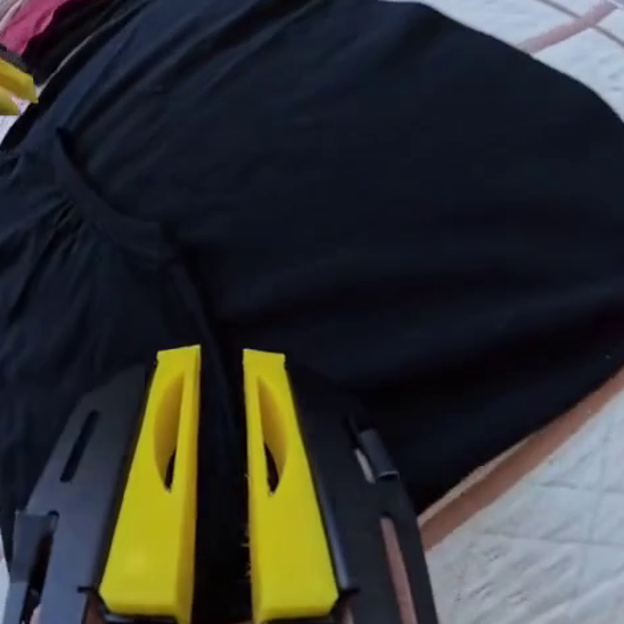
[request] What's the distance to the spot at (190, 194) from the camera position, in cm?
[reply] It's about 26.7 centimetres away.
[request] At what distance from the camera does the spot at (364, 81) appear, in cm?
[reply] Roughly 25.5 centimetres.
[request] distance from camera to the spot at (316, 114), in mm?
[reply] Roughly 257 millimetres from the viewpoint.
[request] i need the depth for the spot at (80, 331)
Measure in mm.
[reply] It's about 262 millimetres away.
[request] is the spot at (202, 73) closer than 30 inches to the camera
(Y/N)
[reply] Y
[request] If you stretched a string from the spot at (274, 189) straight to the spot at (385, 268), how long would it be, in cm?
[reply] I'd say 9.4 centimetres.
